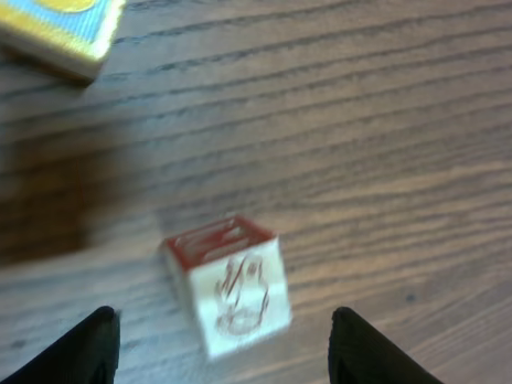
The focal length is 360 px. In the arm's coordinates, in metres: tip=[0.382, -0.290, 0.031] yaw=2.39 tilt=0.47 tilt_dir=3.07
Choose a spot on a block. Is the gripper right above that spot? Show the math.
Block: at (223, 257)
Where the gripper would land: (204, 312)
Offset right in the picture: about 0.005 m
Offset up in the picture: about 0.016 m
Picture right, in the arm's axes = (cos(yaw), sin(yaw)) = (cos(2.39), sin(2.39)) = (-0.731, 0.683)
Picture up, in the arm's axes = (-sin(yaw), cos(yaw)) = (-0.683, -0.731)
Move = offset right * picture right + offset up * picture up = 0.005 * (-0.731, 0.683) + 0.016 * (-0.683, -0.731) = (-0.015, -0.008) m
New position = tip + move = (0.382, -0.290) + (-0.015, -0.008) = (0.367, -0.298) m
Distance to move = sqrt((-0.015)^2 + (-0.008)^2) = 0.017 m
Lined up (within 0.02 m)? 0.017 < 0.02, so yes
